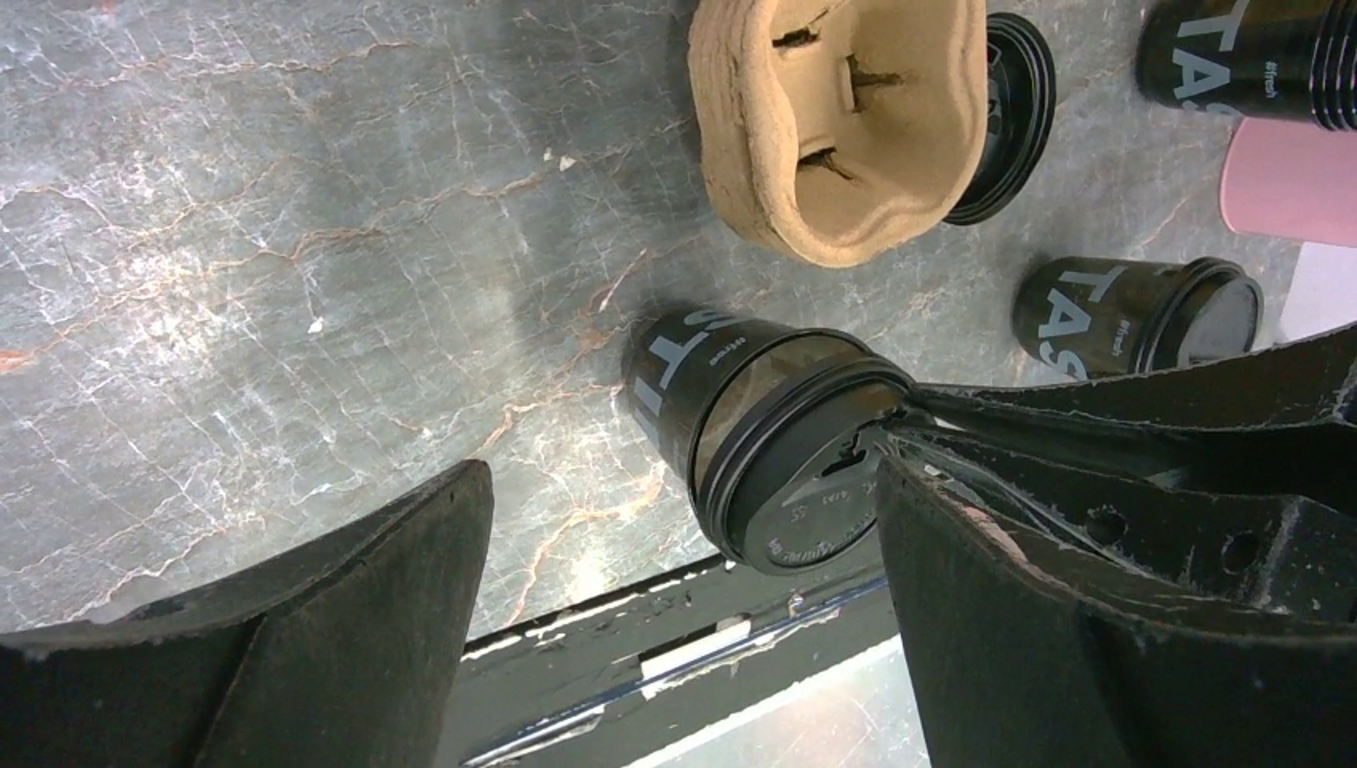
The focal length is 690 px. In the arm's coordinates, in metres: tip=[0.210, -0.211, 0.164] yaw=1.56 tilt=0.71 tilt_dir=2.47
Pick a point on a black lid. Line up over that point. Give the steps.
Black lid: pixel (1020, 52)
Where the gripper would land: (502, 317)
Error right in the picture ~ 0.247 m
Error up in the picture ~ 0.107 m
Picture right, in the arm's axes = (cos(yaw), sin(yaw)) = (cos(1.56), sin(1.56)) = (0.011, 1.000)
Picture up, in the arm's axes = (-sin(yaw), cos(yaw)) = (-1.000, 0.011)
Move = error right * picture right + error up * picture up = 0.247 * (0.011, 1.000) + 0.107 * (-1.000, 0.011) = (-0.104, 0.248) m
Target = tip + move = (0.210, -0.211) + (-0.104, 0.248) = (0.106, 0.037) m
Distance to move = sqrt((-0.104)**2 + 0.248**2) = 0.269 m
Lined up to begin with (within 0.02 m)? 0.269 >= 0.02, so no
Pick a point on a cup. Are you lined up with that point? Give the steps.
Cup: pixel (1114, 319)
Where the gripper would land: (502, 317)
Error right in the picture ~ 0.298 m
Error up in the picture ~ -0.021 m
Picture right, in the arm's axes = (cos(yaw), sin(yaw)) = (cos(1.56), sin(1.56)) = (0.011, 1.000)
Picture up, in the arm's axes = (-sin(yaw), cos(yaw)) = (-1.000, 0.011)
Move = error right * picture right + error up * picture up = 0.298 * (0.011, 1.000) + (-0.021) * (-1.000, 0.011) = (0.024, 0.298) m
Target = tip + move = (0.210, -0.211) + (0.024, 0.298) = (0.234, 0.087) m
Distance to move = sqrt(0.024**2 + 0.298**2) = 0.299 m
Lined up (within 0.02 m)? 0.299 >= 0.02, so no
